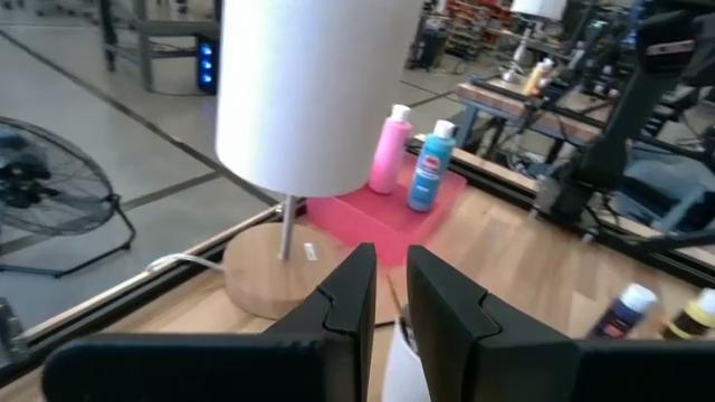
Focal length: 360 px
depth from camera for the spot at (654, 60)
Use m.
0.378
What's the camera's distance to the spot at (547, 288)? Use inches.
21.8
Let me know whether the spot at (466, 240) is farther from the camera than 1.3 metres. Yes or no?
no
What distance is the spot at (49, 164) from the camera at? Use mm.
1329
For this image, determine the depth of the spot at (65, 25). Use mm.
4542
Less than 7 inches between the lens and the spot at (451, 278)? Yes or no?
yes
